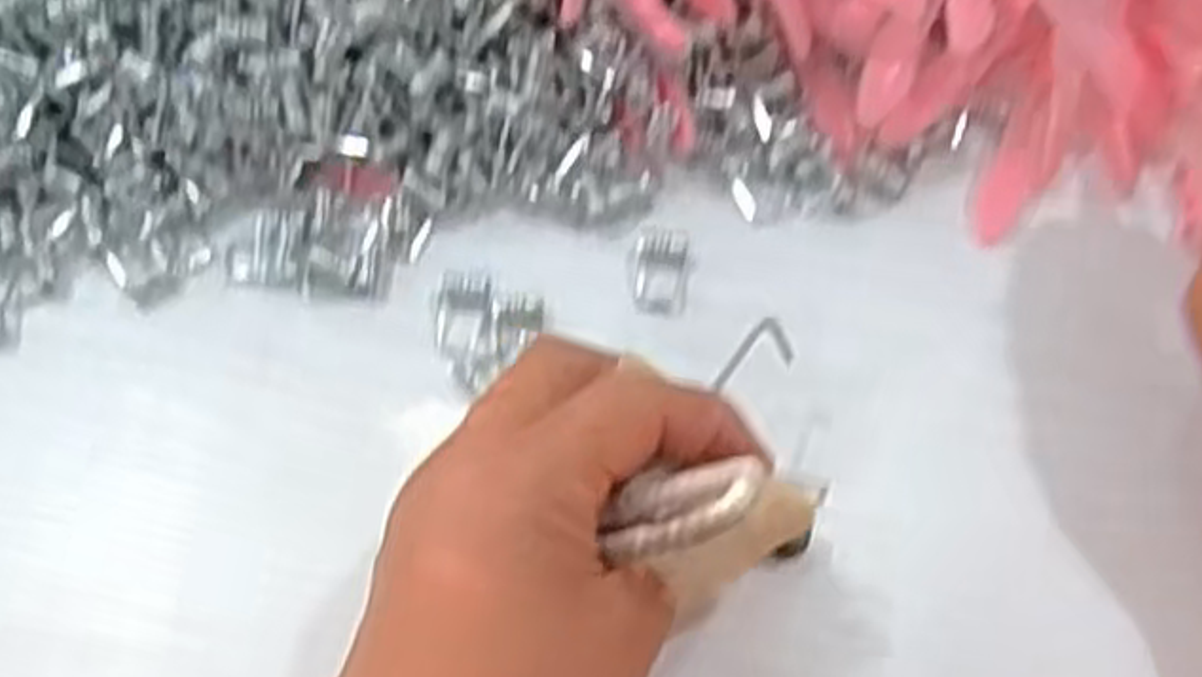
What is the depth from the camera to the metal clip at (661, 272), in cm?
39.0
